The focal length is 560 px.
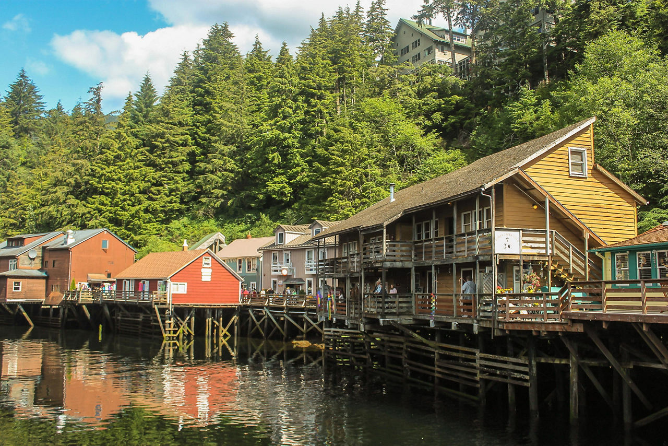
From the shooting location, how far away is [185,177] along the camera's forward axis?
3014 inches

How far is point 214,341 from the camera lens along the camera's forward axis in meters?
45.4

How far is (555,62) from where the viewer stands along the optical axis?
59.0 meters

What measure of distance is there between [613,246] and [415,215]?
32.7ft

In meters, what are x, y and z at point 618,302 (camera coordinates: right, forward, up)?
(9.05, 17.67, -2.53)

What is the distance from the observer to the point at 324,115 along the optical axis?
68.1m

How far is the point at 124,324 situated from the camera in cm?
5094

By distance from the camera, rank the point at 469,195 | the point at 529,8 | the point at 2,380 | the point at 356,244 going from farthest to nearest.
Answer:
the point at 529,8 > the point at 356,244 > the point at 2,380 > the point at 469,195

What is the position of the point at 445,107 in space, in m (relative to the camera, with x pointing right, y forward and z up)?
(13.77, 68.38, 14.15)

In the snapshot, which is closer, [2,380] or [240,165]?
[2,380]

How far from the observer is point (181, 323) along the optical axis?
46750 mm

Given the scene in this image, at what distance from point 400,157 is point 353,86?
16527 millimetres

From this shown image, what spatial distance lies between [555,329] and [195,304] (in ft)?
115

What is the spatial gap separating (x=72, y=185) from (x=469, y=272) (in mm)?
63898

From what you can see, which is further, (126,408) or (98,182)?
(98,182)

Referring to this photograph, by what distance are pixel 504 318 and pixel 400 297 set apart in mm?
9828

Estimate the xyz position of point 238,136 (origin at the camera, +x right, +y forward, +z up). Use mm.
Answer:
(-12938, 75125, 11740)

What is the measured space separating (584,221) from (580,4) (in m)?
40.7

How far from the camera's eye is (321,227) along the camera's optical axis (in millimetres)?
46875

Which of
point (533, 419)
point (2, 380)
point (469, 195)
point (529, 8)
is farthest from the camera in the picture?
point (529, 8)

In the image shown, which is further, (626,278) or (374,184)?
(374,184)

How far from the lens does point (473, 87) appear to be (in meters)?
67.9

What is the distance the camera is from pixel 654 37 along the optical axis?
1877 inches
